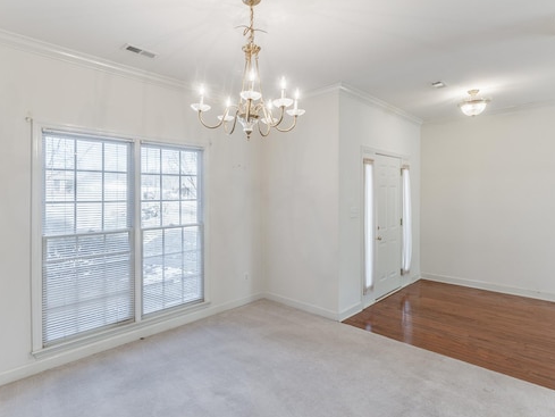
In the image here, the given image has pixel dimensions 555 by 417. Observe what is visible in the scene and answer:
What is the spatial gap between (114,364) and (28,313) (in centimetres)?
87

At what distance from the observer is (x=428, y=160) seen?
6.26 metres

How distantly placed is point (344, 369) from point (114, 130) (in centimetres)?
319

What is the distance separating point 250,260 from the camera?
15.9ft

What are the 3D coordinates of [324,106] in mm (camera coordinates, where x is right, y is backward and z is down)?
(579, -4337, -1294)

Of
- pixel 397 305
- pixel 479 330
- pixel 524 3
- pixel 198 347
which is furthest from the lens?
pixel 397 305

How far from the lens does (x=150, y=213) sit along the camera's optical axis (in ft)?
12.1

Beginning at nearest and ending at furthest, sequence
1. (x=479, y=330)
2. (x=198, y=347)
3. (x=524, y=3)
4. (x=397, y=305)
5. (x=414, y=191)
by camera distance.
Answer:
(x=524, y=3) → (x=198, y=347) → (x=479, y=330) → (x=397, y=305) → (x=414, y=191)

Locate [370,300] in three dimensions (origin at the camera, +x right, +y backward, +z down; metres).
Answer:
(1.31, -4.86, 1.31)

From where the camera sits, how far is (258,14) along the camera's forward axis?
8.20ft

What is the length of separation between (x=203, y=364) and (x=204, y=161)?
2.33m

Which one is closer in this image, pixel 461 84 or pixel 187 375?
pixel 187 375

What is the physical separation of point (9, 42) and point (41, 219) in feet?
4.90

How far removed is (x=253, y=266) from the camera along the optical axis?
16.1ft

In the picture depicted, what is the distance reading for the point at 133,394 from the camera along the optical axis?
257 centimetres

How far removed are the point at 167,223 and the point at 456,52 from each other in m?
3.45

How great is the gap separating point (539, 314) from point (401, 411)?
10.9 ft

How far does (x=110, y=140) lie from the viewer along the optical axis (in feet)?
11.0

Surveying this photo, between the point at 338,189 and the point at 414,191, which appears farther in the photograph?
the point at 414,191

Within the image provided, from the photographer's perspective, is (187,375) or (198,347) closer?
(187,375)

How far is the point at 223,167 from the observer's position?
4447 mm

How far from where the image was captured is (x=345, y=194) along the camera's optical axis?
171 inches

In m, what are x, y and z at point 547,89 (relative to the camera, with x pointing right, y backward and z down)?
(3.41, -4.49, -1.51)
